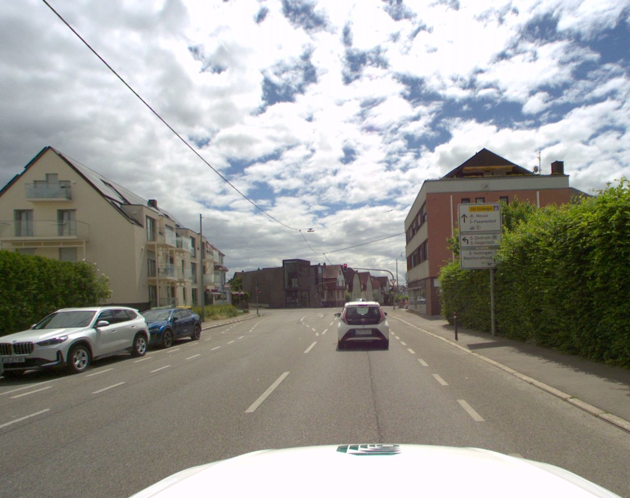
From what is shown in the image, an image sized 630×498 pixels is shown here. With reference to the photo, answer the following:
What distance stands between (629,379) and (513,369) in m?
2.11

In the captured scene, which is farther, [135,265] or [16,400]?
[135,265]

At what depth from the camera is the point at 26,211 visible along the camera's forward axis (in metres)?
30.9

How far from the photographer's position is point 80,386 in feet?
27.0

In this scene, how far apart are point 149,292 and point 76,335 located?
927 inches

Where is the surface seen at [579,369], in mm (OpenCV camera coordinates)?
(4949, 2202, 6383)

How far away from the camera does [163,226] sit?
119 feet

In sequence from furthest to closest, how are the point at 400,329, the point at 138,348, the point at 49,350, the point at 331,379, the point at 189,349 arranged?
the point at 400,329 > the point at 189,349 > the point at 138,348 > the point at 49,350 > the point at 331,379

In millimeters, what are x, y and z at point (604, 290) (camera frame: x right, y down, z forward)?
(5417, 740, 6509)

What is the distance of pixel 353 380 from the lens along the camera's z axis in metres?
6.92

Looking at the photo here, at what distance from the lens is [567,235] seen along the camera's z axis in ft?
24.7

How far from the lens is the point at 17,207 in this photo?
3078 centimetres

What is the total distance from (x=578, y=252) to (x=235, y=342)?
1236 centimetres

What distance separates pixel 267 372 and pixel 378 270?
142 ft

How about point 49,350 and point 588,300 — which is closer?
point 588,300

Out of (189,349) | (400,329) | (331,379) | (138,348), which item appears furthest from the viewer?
(400,329)

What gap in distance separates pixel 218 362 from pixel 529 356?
25.1 ft

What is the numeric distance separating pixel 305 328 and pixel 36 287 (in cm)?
1117

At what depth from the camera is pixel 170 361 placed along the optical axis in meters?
11.2

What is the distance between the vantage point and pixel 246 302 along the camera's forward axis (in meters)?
75.3

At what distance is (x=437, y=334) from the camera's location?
48.7ft

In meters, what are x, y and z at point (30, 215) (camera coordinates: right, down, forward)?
(-20.25, -2.12, 31.25)
